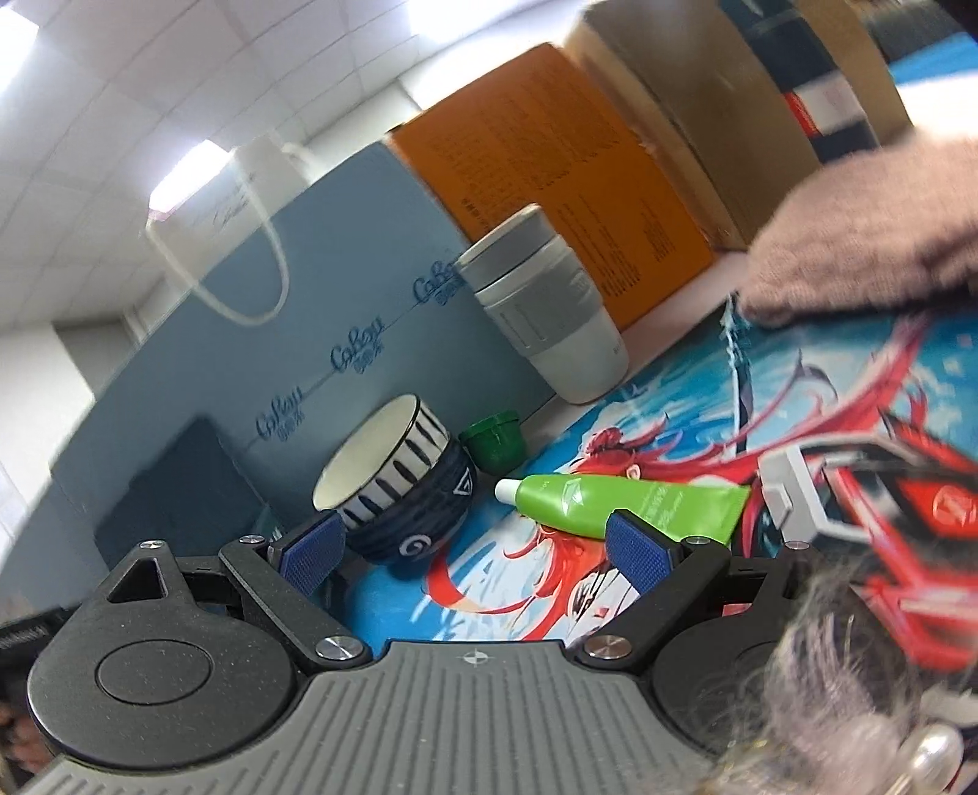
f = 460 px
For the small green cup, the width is 40 mm.
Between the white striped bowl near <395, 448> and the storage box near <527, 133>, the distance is 307 mm.
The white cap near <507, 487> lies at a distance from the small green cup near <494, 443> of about 57 mm.
